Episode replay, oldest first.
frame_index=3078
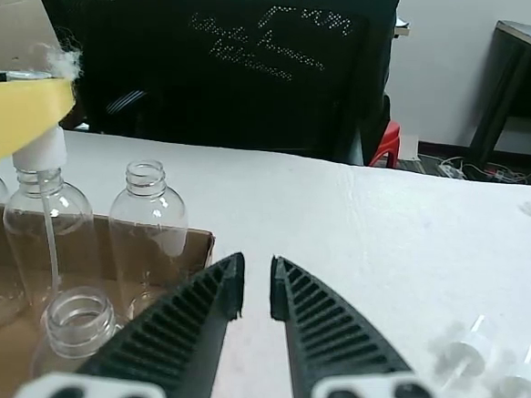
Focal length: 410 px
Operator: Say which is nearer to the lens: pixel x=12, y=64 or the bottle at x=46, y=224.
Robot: bottle at x=46, y=224
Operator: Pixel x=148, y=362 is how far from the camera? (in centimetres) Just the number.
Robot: 8.5
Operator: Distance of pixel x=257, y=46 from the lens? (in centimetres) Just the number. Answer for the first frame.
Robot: 55.3
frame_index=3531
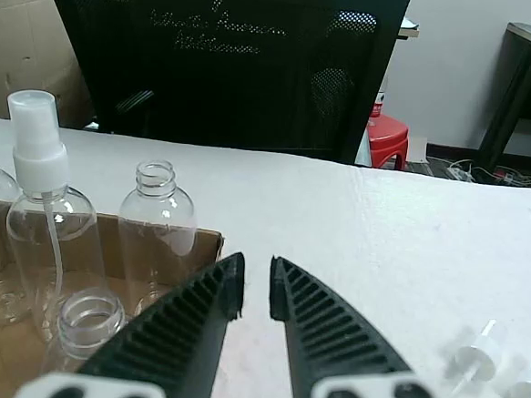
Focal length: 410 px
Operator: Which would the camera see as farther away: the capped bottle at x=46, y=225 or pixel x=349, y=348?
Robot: capped bottle at x=46, y=225
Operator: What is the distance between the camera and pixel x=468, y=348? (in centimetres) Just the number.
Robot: 29.3
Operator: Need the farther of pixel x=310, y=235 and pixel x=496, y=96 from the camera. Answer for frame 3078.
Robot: pixel x=496, y=96
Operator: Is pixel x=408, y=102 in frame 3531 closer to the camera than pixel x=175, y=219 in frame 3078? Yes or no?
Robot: No.
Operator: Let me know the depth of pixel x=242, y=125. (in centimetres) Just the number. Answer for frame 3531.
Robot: 66.5
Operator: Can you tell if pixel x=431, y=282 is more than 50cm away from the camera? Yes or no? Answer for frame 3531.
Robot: No.
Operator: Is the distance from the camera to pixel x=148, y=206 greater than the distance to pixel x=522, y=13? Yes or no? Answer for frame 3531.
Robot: No.
